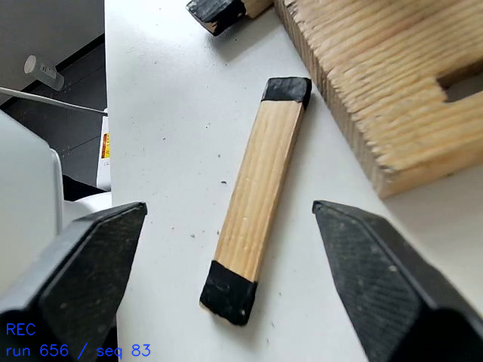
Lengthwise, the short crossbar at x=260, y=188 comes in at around 14 cm.
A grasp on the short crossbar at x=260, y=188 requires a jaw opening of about 3 cm.
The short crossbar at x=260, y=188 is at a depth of 13 cm.
